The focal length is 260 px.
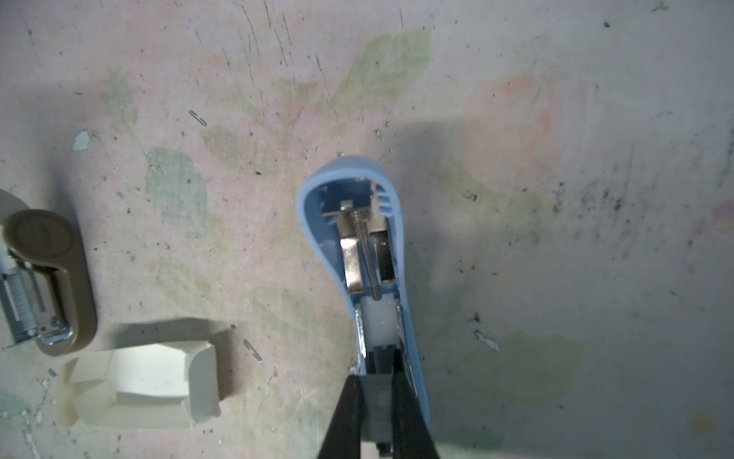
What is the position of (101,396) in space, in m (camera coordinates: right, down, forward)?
(-0.132, 0.070, 0.125)

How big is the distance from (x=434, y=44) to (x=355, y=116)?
1.82 inches

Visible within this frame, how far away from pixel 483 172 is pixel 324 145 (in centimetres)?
7.3

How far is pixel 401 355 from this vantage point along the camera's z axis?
3.60 inches

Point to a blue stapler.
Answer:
(354,207)

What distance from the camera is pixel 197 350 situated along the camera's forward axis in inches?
4.35

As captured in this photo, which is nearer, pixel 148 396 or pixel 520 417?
pixel 520 417

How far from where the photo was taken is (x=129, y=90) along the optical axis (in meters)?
0.138

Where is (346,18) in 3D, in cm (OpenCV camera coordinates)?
(-1.3, -9.9, 12.4)

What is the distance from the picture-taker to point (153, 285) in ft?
0.429

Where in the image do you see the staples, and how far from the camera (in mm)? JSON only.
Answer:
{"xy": [377, 415], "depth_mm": 78}

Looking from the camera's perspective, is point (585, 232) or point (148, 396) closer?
point (585, 232)

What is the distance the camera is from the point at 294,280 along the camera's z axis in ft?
0.397

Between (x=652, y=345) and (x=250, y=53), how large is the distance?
0.702 feet

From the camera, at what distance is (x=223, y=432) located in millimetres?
123

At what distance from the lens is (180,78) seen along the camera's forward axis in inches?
5.28

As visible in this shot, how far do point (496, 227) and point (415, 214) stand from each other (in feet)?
0.112

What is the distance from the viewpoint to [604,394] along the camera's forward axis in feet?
0.335

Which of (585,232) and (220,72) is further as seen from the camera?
(220,72)
